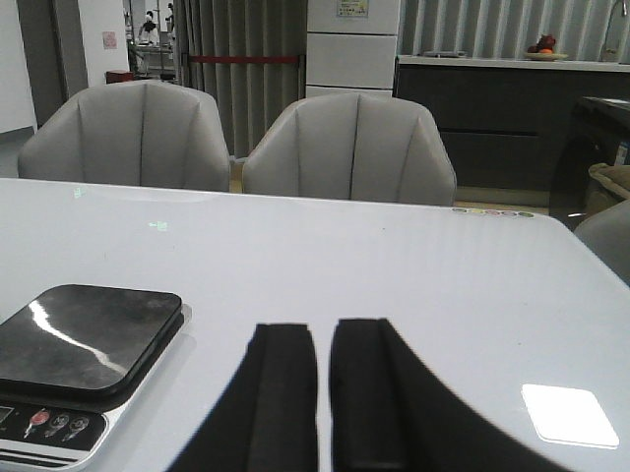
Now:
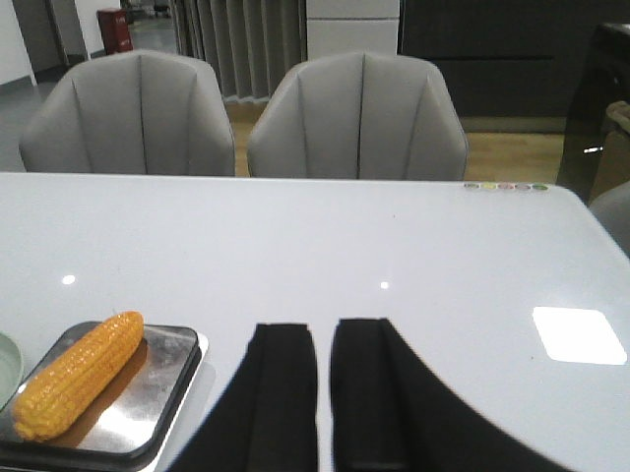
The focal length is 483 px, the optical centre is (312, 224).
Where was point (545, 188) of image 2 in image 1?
[531, 215]
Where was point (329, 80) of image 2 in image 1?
[325, 116]
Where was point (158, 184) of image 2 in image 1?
[152, 193]
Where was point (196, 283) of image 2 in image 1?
[182, 270]
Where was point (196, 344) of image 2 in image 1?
[179, 308]
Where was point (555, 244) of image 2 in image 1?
[542, 257]
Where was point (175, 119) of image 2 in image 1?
[174, 144]
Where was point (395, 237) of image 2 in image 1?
[384, 244]
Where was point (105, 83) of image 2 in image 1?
[110, 106]
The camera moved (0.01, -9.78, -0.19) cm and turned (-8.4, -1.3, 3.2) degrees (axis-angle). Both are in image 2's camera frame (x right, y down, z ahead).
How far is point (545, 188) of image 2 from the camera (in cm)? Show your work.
In image 1: (531, 215)
Lens distortion: small
Without the rotation = (531, 215) rotated by (8.4, 1.3, -3.2) degrees = (545, 130)
Disparity in y = 130 - 188 = -58 px
Pixels from centre = 130 - 224 = -94 px
Depth = (focal length * move down - pixels from centre * move ahead) / disparity = (483 * (-9.78) - (-94) * (-0.19)) / (-58) = (-4723.74 - 17.86) / (-58) = -4741.6 / (-58) = 81.8 cm
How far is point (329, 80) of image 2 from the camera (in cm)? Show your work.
In image 1: (325, 116)
Lens distortion: small
Without the rotation = (325, 116) rotated by (8.4, 1.3, -3.2) degrees = (328, 38)
Disparity in y = 38 - 80 = -42 px
Pixels from centre = 38 - 224 = -186 px
Depth = (focal length * move down - pixels from centre * move ahead) / disparity = (483 * (-9.78) - (-186) * (-0.19)) / (-42) = (-4723.74 - 35.34) / (-42) = -4759.08 / (-42) = 113.3 cm
